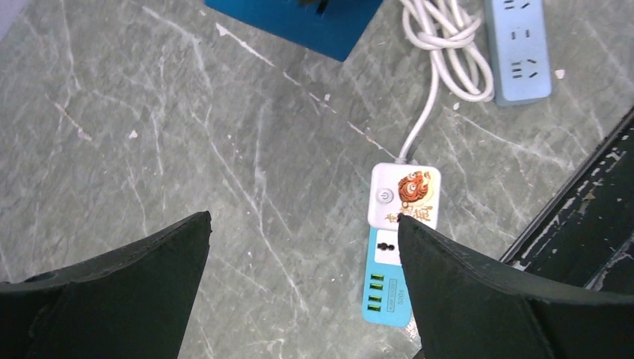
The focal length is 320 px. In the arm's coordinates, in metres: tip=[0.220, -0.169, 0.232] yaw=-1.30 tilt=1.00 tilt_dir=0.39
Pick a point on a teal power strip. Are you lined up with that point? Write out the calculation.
Teal power strip: at (386, 307)
Where the gripper would land if lowered straight down: (345, 216)
Error right in the picture ≈ 0.044 m
Error up in the picture ≈ -0.090 m
Picture right, in the arm's axes = (cos(yaw), sin(yaw)) = (cos(-1.30), sin(-1.30)) = (0.267, -0.964)
Picture up, in the arm's axes = (-sin(yaw), cos(yaw)) = (0.964, 0.267)
Move = error right × picture right + error up × picture up = 0.044 × (0.267, -0.964) + (-0.090) × (0.964, 0.267) = (-0.075, -0.066) m
Goal = tip + move = (0.220, -0.169) + (-0.075, -0.066) = (0.145, -0.235) m
Length of the move = √((-0.075)² + (-0.066)²) = 0.100 m
Lined up (within 0.02 m)? 0.100 ≥ 0.02, so no
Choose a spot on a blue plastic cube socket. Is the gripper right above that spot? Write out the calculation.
Blue plastic cube socket: at (516, 26)
Where the gripper would land if lowered straight down: (345, 216)
Error right in the picture ≈ 0.172 m
Error up in the picture ≈ 0.190 m
Picture right, in the arm's axes = (cos(yaw), sin(yaw)) = (cos(-1.30), sin(-1.30)) = (0.267, -0.964)
Picture up, in the arm's axes = (-sin(yaw), cos(yaw)) = (0.964, 0.267)
Move = error right × picture right + error up × picture up = 0.172 × (0.267, -0.964) + 0.190 × (0.964, 0.267) = (0.229, -0.115) m
Goal = tip + move = (0.220, -0.169) + (0.229, -0.115) = (0.449, -0.284) m
Length of the move = √(0.229² + (-0.115)²) = 0.256 m
Lined up (within 0.02 m)? 0.256 ≥ 0.02, so no
